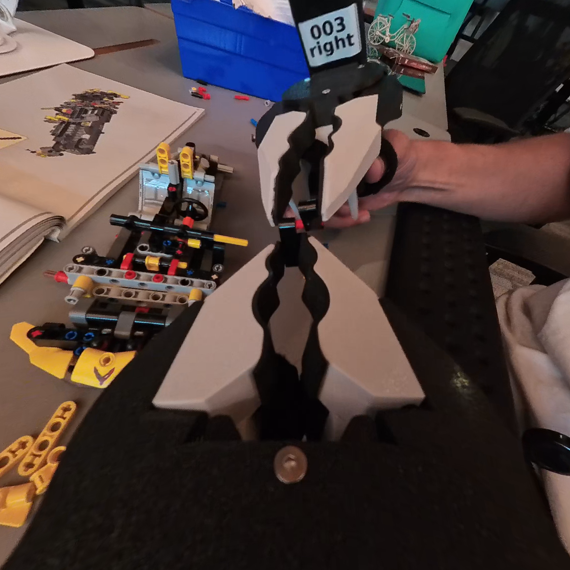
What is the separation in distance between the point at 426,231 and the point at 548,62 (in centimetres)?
108.6

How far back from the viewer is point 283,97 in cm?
19.2

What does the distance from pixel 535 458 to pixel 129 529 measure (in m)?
0.259

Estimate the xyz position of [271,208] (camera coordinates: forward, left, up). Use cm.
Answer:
(13.1, 0.6, 3.8)

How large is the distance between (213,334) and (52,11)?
2.414 feet

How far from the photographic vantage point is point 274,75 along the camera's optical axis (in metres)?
0.413

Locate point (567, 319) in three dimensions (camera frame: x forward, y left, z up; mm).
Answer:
(224, -242, -29)

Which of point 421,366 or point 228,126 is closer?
point 421,366

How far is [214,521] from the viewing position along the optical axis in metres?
0.045

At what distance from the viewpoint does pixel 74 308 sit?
151 mm

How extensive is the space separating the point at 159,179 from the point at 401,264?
0.220 metres

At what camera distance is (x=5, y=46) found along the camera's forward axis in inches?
13.64

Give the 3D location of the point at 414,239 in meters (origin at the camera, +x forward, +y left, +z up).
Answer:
(0.268, -0.133, 0.047)

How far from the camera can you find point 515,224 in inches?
15.65

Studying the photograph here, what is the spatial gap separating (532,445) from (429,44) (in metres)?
1.362

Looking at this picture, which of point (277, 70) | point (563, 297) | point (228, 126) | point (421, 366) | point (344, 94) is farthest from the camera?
point (277, 70)

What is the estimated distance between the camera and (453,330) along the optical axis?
0.206 m

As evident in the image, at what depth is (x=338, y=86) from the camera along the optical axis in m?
0.177

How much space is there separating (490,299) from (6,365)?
0.347m

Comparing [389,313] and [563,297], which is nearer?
[389,313]

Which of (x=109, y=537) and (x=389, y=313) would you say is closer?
(x=109, y=537)

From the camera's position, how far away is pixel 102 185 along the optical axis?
0.243 m

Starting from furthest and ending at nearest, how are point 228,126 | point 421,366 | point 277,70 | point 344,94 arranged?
point 277,70 → point 228,126 → point 344,94 → point 421,366
